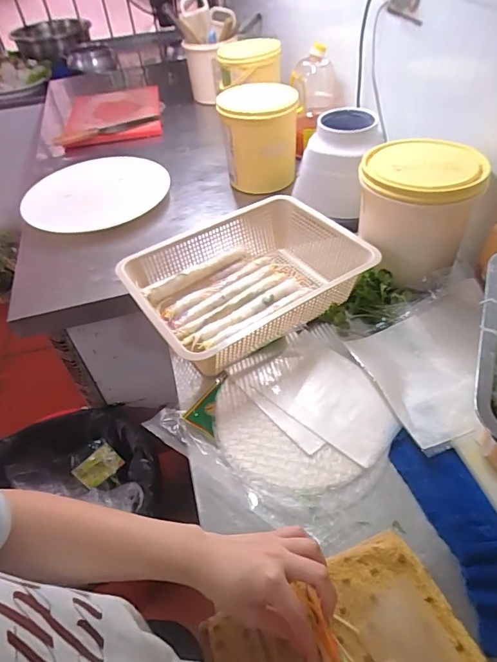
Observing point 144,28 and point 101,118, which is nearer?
point 101,118

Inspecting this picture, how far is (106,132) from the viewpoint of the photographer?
46.08 inches

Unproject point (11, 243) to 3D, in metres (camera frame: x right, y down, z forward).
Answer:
(-1.029, -0.381, 1.869)

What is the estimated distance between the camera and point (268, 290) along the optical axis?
2.297ft

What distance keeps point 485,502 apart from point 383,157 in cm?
48.0

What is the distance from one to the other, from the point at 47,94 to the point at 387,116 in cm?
129.5

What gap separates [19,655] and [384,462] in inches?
15.79

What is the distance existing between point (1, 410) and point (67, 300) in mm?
1262

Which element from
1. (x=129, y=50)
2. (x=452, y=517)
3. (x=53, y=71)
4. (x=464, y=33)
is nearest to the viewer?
(x=452, y=517)

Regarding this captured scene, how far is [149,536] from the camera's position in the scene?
0.391 meters

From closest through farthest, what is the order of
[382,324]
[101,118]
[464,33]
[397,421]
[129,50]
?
[397,421] → [382,324] → [464,33] → [101,118] → [129,50]

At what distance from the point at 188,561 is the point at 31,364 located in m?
1.655

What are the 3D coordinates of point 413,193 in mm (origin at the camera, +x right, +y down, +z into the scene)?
(224, -186, 584)

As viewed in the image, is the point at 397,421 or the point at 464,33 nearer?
the point at 397,421

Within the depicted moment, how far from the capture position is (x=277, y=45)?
1.087 meters

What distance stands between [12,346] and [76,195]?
3.379ft

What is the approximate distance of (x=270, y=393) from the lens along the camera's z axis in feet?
1.914

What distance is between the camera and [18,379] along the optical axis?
5.861 ft

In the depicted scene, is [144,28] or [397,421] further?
[144,28]

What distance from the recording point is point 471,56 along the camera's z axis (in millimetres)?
787

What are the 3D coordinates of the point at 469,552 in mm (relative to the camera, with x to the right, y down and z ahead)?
(222, 223, 433)

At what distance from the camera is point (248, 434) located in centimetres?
54.4

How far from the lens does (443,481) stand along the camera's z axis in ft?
1.593
